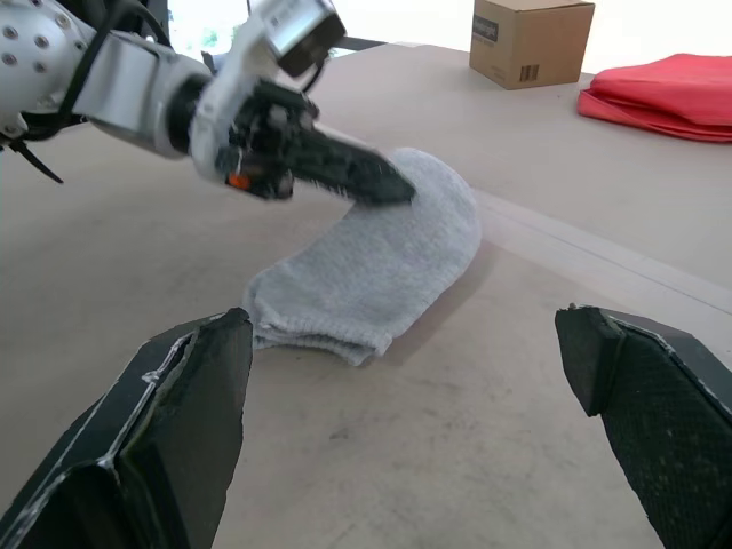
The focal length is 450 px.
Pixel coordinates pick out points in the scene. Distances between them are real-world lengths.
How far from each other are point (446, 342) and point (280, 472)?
0.10 m

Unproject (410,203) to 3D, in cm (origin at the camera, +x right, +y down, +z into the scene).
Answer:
(2.6, -4.1, 26.6)

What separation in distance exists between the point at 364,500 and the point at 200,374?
0.13 m

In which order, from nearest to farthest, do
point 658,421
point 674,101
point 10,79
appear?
point 658,421 < point 10,79 < point 674,101

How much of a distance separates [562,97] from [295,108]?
0.42 meters

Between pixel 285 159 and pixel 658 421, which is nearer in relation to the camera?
pixel 658 421

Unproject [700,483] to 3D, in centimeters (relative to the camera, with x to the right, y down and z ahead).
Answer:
(4.8, 3.0, 6.3)

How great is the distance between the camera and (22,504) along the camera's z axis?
0.173ft

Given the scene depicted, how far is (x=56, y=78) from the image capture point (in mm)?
238

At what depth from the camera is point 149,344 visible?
0.249ft

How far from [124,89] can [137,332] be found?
0.451ft

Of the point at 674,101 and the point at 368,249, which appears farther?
the point at 674,101

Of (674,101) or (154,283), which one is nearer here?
(154,283)

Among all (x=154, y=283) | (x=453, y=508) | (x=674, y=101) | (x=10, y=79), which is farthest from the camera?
(x=674, y=101)

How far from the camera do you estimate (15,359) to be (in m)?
0.24

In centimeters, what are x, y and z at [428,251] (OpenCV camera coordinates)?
(3.7, -1.3, 26.4)

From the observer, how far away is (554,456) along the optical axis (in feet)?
0.58

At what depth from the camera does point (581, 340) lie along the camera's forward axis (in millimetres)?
89

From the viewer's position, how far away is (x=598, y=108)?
1.572 feet

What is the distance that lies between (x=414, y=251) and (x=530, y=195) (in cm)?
14.4

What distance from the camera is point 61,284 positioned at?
30.0cm

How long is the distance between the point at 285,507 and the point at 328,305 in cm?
10.7

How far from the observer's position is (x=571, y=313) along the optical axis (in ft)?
0.31
